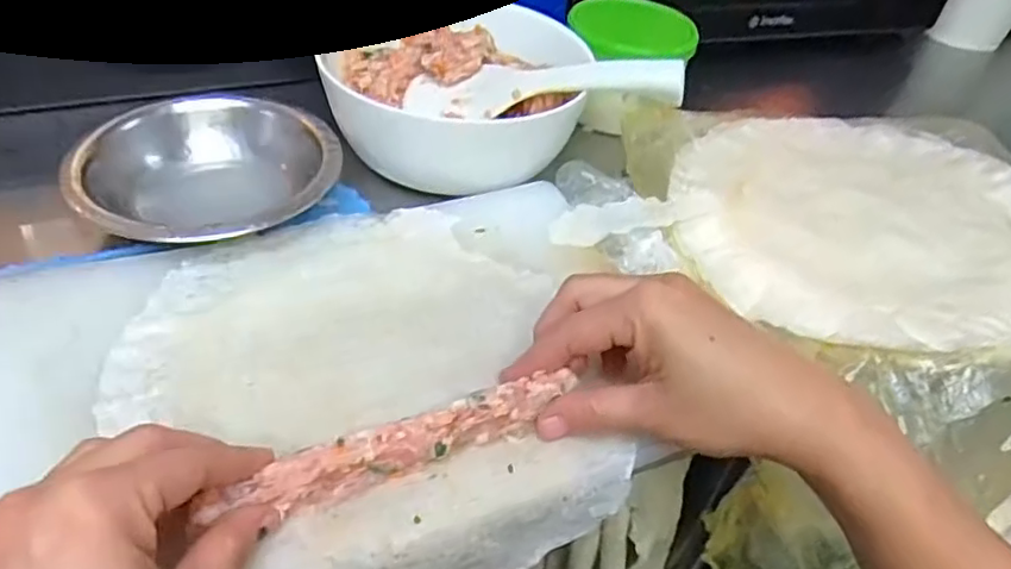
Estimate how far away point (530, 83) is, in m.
0.465
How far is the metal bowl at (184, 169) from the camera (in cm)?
42.7
